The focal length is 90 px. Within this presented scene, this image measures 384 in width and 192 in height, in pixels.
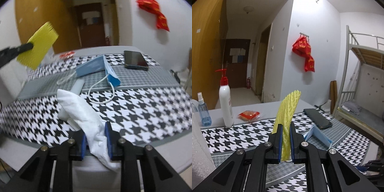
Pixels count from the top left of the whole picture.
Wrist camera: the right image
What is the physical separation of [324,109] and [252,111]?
1834 mm

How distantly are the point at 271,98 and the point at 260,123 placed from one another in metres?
1.448

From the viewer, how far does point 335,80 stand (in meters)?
2.212

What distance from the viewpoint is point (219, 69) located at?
2.187 m

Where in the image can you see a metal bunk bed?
(373,62)

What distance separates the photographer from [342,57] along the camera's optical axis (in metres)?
1.972

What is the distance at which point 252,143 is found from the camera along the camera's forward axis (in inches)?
8.86

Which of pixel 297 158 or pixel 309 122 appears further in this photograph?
pixel 309 122

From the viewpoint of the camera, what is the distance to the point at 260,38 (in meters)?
2.350

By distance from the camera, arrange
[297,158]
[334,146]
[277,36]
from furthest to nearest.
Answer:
[277,36] > [334,146] > [297,158]

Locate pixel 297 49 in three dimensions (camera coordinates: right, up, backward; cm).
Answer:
(14.6, 69.7, -123.2)

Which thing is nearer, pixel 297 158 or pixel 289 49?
pixel 297 158

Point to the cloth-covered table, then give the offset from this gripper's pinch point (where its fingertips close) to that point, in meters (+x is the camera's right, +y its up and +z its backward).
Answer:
(228, 141), offset (-0.174, -0.090, -0.077)

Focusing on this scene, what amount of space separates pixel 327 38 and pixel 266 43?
164.0 cm

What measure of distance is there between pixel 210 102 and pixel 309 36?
2.275 metres

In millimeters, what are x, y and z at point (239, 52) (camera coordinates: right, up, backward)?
(-1887, 1764, -2958)

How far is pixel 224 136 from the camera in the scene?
21.9 centimetres

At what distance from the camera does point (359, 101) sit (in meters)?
1.669

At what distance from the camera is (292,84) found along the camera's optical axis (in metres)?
1.498
